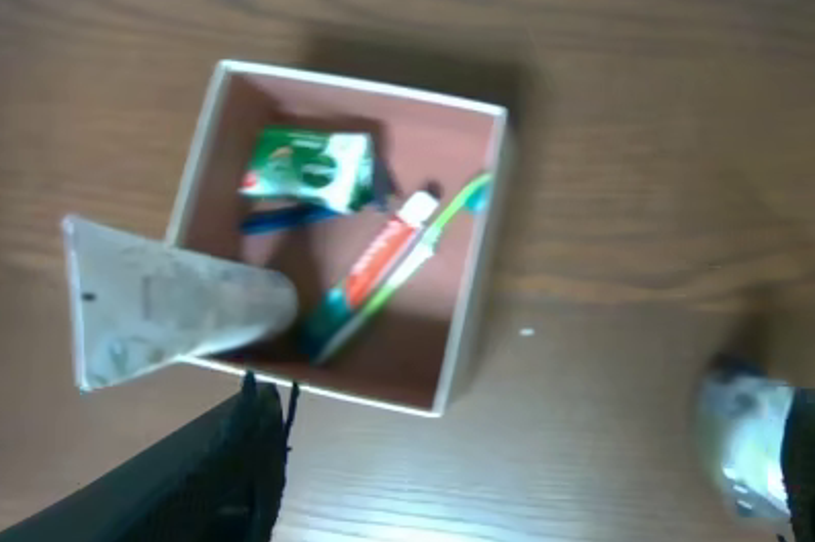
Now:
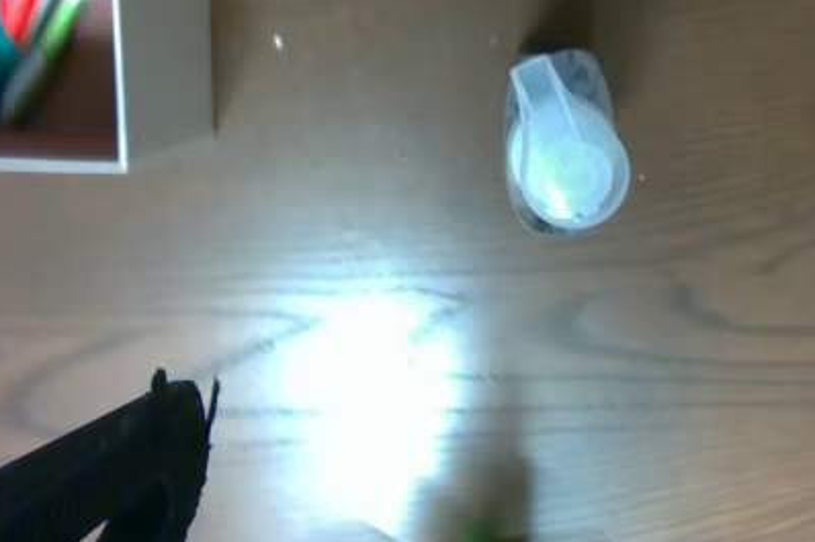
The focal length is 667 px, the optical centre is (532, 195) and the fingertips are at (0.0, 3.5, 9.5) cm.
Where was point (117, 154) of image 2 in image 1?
[432, 407]
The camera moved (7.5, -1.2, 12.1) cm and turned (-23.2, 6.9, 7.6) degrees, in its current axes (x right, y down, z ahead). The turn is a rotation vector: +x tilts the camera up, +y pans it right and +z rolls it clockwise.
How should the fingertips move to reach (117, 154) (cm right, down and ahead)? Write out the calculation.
In image 1: (432, 407)
Lens distortion: small
Without the rotation = (432, 407) rotated by (23.2, -6.9, -7.6) degrees = (365, 148)
Parallax in x = 365 - 117 = 248 px
Pixels from centre = 365 - 532 = -167 px
Depth = (focal length × move right - pixels from centre × move ahead) / parallax = (667 × 7.5 - (-167) × 12.1) / 248 = (5002.5 - (-2020.7)) / 248 = 7023.2 / 248 = 28.3 cm
Right of the camera ≈ -17.8 cm
Down from the camera ≈ -1.8 cm
From the fingertips = (right, down, depth) - fingertips = (-17.8, -1.8, 28.3) - (0.0, 3.5, 9.5) = (-17.8, -5.3, 18.8) cm
Between the fingers? no
